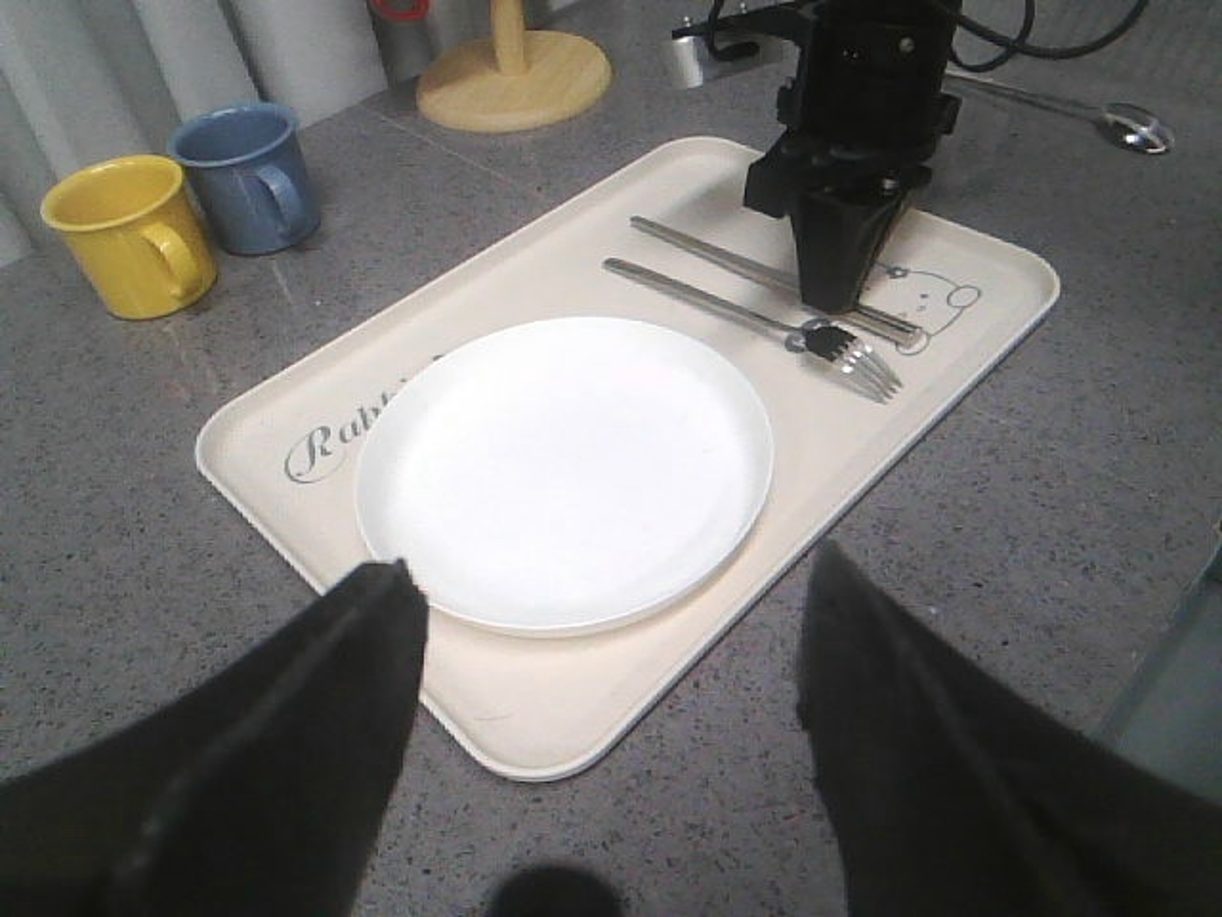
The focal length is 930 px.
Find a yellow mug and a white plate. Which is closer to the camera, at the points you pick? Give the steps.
Yellow mug: pixel (125, 218), depth ≈ 49.9 cm
White plate: pixel (569, 469), depth ≈ 42.6 cm
Compare the depths: 42.6 < 49.9
Closer: white plate
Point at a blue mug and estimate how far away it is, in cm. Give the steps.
Position in the image: (239, 151)
Edges: (225, 107), (262, 253)
Size in the image = √((262 - 225)² + (253 - 107)²) = 151 px
Physical size ≈ 9.2 cm
Distance = focal length · physical size / size in the image = 930 · 9.2 / 151 = 56.7 cm
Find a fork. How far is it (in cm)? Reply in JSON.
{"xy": [863, 371], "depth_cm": 45.4}
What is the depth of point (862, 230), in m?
0.437
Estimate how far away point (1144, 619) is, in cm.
35.4
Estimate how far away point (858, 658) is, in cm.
10.4
